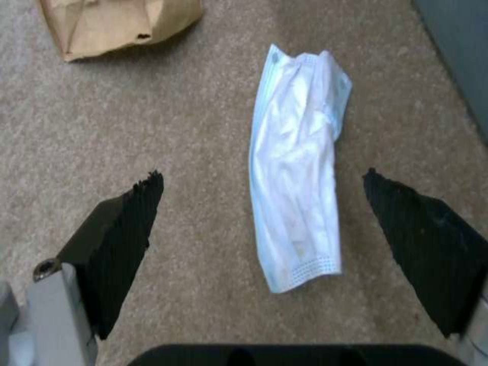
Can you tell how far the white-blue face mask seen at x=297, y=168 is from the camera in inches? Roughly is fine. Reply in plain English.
Somewhere near 7 inches.
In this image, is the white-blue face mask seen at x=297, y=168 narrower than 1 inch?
no
